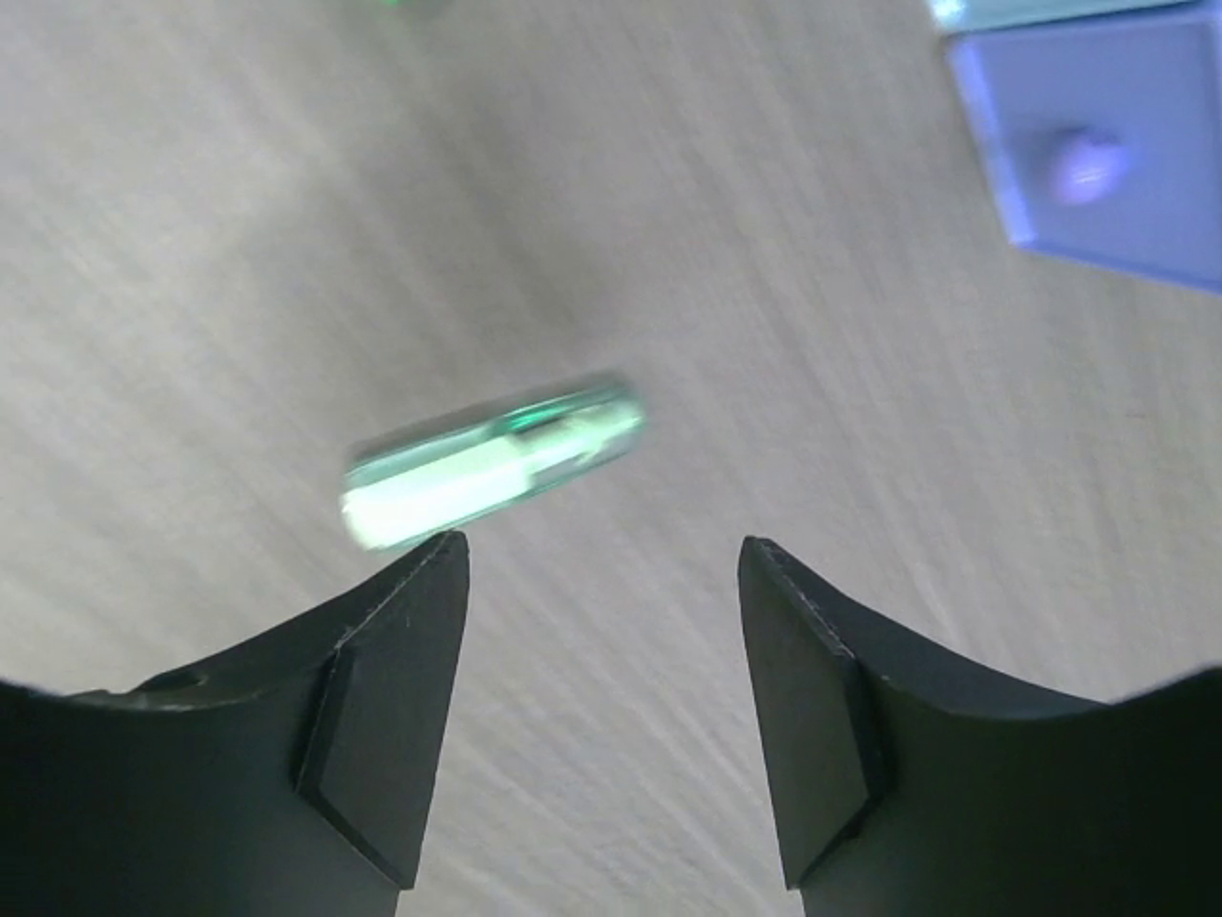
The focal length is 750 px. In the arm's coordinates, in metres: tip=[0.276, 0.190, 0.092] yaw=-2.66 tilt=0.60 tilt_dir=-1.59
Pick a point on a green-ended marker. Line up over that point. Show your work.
Green-ended marker: pixel (443, 472)
Where the gripper would land: (528, 441)
Gap right in the picture ≈ -0.024 m
Gap up in the picture ≈ -0.007 m
Picture right, in the arm's axes = (cos(yaw), sin(yaw)) = (cos(-2.66), sin(-2.66)) = (-0.886, -0.463)
Picture up, in the arm's axes = (-sin(yaw), cos(yaw)) = (0.463, -0.886)
Move = gap right × picture right + gap up × picture up = -0.024 × (-0.886, -0.463) + (-0.007) × (0.463, -0.886) = (0.018, 0.017) m
New position = tip + move = (0.276, 0.190) + (0.018, 0.017) = (0.294, 0.207) m
Length of the move = √(0.018² + 0.017²) = 0.025 m
Lined up before the move (within 0.02 m)? 0.025 ≥ 0.02, so no
